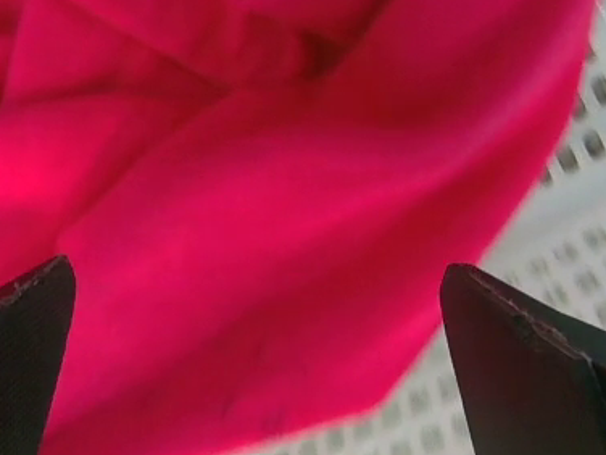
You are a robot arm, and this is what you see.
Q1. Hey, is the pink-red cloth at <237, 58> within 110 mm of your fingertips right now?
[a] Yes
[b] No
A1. a

